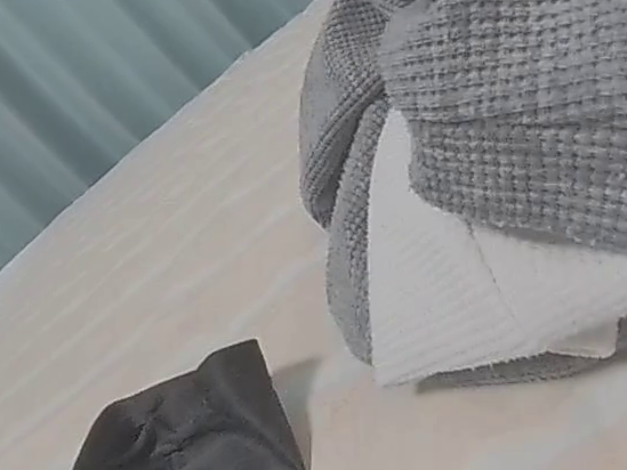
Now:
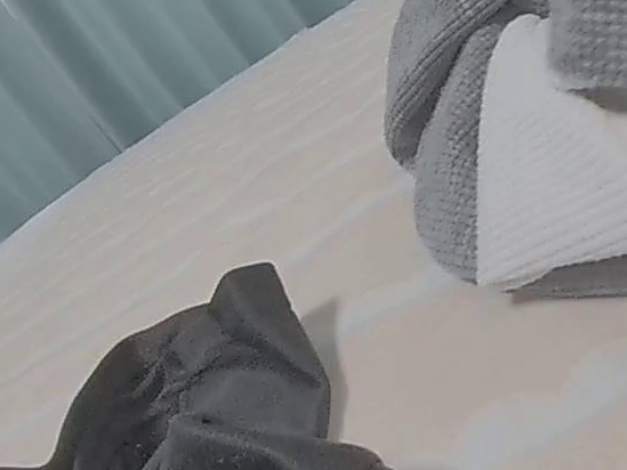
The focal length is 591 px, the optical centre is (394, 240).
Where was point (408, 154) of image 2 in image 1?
[324, 221]
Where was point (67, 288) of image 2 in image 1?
[38, 355]
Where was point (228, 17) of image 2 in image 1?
[174, 47]
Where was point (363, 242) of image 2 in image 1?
[291, 317]
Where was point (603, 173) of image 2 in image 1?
[469, 289]
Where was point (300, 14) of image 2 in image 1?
[244, 35]
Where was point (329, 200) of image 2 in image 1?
[263, 266]
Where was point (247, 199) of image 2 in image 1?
[192, 260]
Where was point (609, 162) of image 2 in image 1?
[473, 278]
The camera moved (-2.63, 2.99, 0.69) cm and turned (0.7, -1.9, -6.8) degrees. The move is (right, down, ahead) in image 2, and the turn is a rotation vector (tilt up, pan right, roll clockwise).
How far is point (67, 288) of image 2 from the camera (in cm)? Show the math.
Match in image 1: (38, 355)
Lens distortion: too large to triangulate
Depth ≈ 48.7 cm
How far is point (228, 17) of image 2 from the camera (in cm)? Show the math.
Match in image 1: (174, 47)
Lens distortion: too large to triangulate
Depth ≈ 130.9 cm
